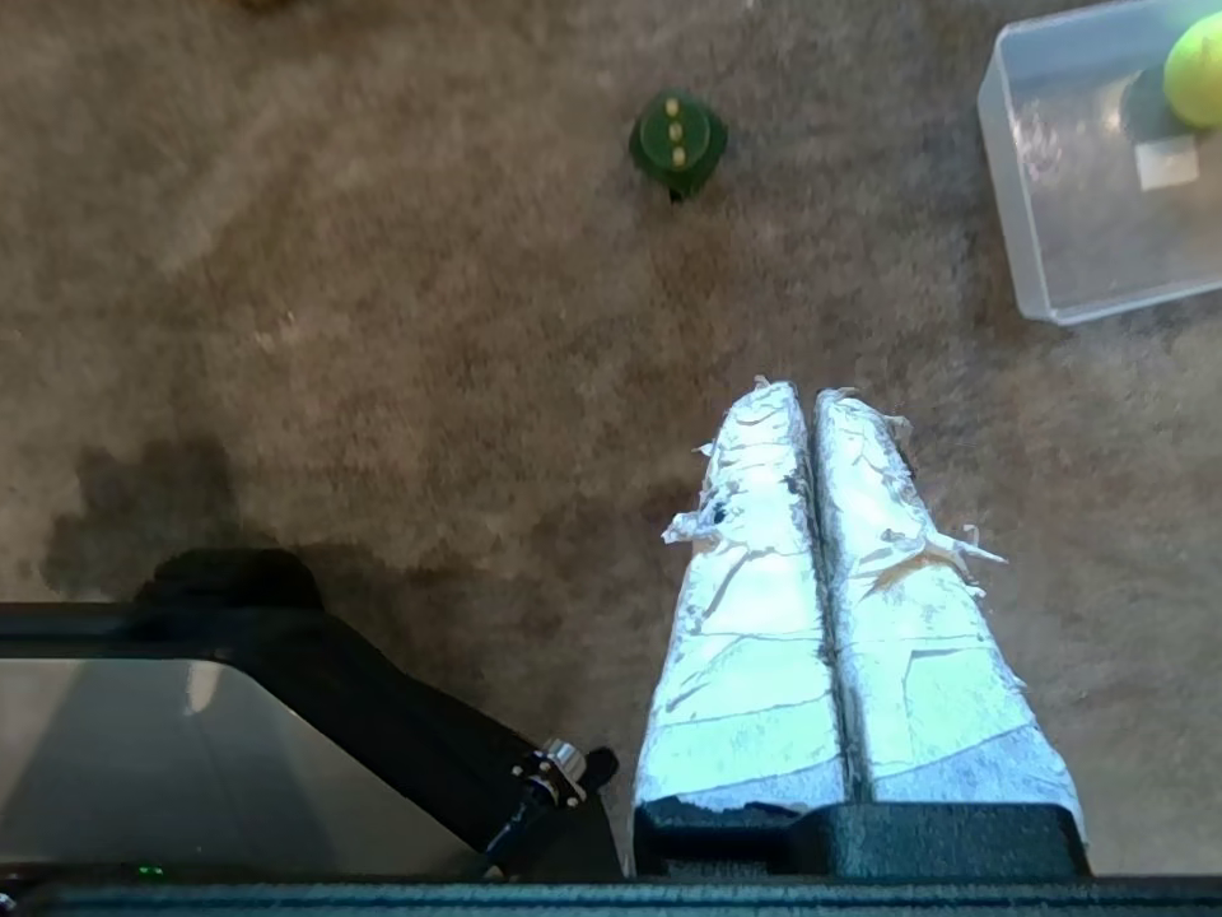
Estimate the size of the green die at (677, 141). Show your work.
Actual size ~ 5.8 cm
Edges: (644, 109), (711, 174)
Apparent size = sqrt((711 - 644)**2 + (174 - 109)**2) = 93 px
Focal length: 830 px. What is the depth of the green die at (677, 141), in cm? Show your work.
Distance from the camera = focal length * actual size / apparent size = 830 * 5.8 / 93 = 51.8 cm
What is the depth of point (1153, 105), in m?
0.562
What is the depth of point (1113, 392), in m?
0.584
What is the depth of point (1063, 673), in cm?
60.2
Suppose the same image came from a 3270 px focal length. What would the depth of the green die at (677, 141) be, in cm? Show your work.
Distance from the camera = focal length * actual size / apparent size = 3270 * 5.8 / 93 = 203.9 cm
